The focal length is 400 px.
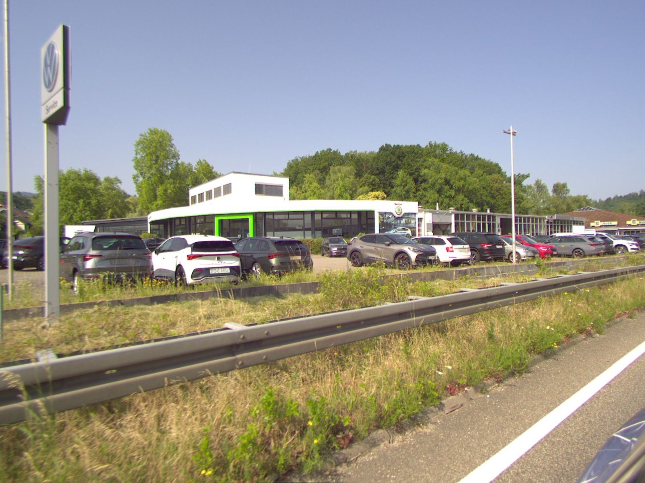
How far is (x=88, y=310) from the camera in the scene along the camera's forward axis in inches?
295

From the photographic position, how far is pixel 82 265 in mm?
9283

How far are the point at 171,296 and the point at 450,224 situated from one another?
160ft

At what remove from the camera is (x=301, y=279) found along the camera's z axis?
11.5 meters

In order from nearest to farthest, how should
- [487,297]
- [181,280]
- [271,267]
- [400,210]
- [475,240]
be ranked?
[487,297] < [181,280] < [271,267] < [475,240] < [400,210]

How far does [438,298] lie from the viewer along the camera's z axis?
1166 cm

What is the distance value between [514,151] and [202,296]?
15899mm

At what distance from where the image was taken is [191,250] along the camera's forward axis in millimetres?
10993

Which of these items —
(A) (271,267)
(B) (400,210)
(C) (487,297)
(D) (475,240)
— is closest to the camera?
(C) (487,297)

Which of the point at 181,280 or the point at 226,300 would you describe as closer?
the point at 226,300

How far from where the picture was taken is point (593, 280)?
8726 millimetres

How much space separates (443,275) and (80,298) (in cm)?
1166

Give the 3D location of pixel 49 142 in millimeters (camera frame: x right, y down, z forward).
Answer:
(-4727, -1648, 6698)

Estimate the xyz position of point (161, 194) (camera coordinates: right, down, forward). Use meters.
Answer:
(-26.15, -7.42, 63.87)

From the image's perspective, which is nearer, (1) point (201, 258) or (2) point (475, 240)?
(1) point (201, 258)

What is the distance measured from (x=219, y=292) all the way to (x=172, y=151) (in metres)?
65.6

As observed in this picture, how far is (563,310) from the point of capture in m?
6.71

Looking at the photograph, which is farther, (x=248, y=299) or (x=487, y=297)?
(x=248, y=299)

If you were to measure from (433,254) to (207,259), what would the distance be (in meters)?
10.2

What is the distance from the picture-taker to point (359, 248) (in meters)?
19.5

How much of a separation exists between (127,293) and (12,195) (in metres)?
3.05

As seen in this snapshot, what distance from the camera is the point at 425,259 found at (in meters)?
17.5

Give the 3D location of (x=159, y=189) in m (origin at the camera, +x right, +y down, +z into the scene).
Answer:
(-26.53, -8.07, 63.72)
